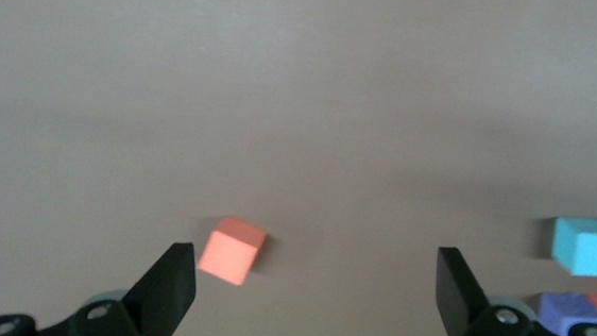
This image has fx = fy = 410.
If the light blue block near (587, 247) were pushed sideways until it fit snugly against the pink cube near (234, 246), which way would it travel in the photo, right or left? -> Left
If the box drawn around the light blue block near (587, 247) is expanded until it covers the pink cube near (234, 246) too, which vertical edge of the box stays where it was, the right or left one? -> Right
